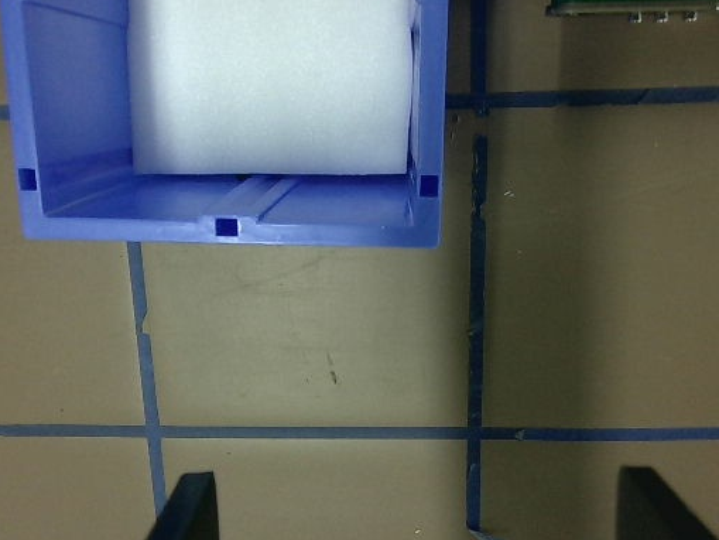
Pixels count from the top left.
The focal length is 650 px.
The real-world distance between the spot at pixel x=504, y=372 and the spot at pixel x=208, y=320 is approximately 22 centimeters.
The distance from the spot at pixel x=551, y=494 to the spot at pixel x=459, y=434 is 8 centimeters.
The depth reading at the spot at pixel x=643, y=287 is 45 centimeters.
